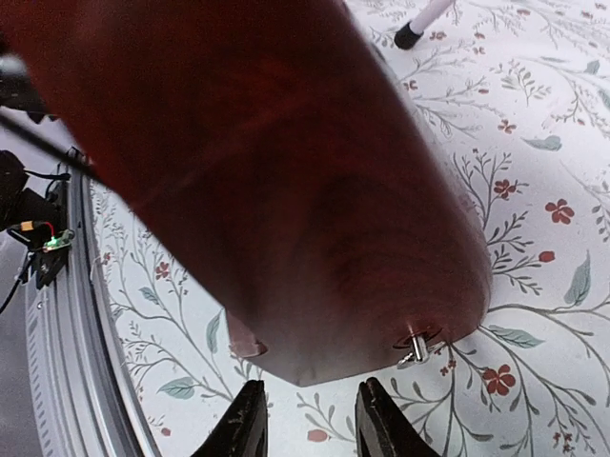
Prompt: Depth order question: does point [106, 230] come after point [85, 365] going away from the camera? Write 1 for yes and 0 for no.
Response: 1

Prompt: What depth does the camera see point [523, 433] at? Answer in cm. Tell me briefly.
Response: Approximately 10.2 cm.

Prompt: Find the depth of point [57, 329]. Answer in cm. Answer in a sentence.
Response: The camera is 26.1 cm from point [57, 329].

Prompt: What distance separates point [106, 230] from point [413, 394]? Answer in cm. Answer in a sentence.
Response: I get 31.8 cm.

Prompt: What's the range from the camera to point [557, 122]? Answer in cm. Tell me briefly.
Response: Estimated at 16.3 cm.

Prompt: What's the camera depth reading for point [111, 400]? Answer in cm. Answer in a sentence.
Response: I'd say 19.9 cm.

